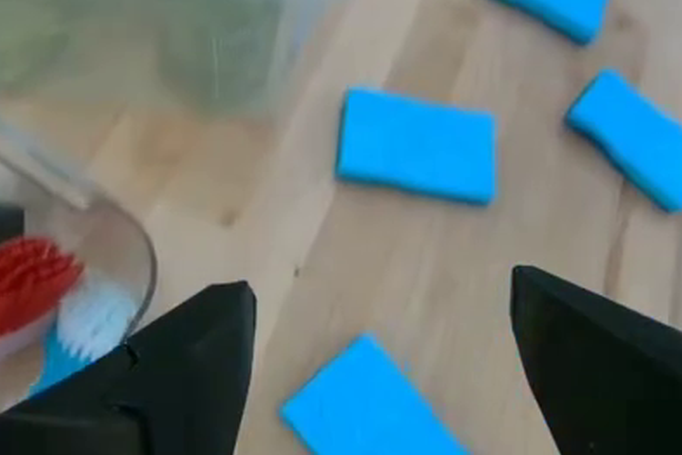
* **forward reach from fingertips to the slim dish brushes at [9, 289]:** 11.5cm
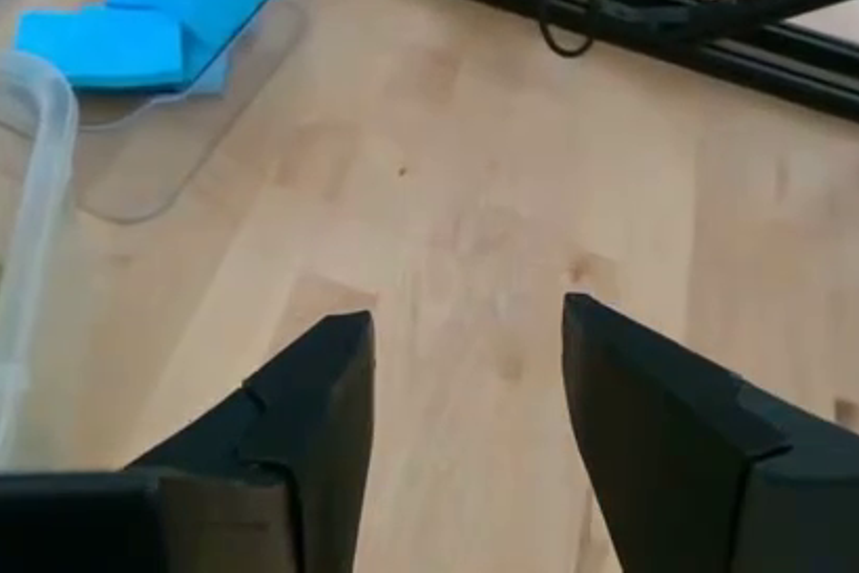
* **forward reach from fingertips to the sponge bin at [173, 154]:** 33.1cm
